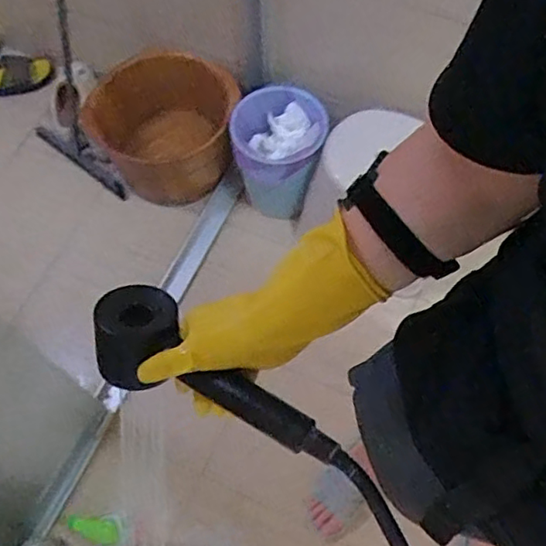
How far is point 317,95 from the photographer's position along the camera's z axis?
4.785 ft

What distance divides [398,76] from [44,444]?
4.021 feet

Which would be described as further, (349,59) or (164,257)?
(164,257)

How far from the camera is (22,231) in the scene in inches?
62.12

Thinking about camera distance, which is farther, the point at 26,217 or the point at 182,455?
the point at 26,217

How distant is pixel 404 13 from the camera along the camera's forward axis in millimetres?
1381

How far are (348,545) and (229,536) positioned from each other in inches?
9.95

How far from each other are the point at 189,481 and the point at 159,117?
938mm

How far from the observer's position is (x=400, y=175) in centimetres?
42.5

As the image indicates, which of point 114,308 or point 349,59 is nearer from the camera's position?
point 114,308

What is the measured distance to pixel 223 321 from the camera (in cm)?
49.3

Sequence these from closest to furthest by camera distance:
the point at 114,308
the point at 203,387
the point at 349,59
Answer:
1. the point at 203,387
2. the point at 114,308
3. the point at 349,59

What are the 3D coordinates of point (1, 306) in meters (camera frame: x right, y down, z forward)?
(-0.677, 0.084, 1.455)

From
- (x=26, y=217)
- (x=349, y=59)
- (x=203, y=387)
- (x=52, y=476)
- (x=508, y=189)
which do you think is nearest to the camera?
(x=508, y=189)

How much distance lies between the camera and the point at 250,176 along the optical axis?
4.690 ft

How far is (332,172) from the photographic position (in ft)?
4.22

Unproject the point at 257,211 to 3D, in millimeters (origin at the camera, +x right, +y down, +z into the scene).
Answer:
(-43, -166, 1573)

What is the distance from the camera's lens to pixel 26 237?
1571 millimetres

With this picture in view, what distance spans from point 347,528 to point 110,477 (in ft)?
1.73

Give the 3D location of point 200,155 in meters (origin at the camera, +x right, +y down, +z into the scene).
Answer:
(-0.178, -0.289, 1.440)

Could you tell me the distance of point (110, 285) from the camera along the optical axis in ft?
5.33

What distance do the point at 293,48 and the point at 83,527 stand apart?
3.634 feet

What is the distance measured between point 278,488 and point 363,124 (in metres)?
0.83
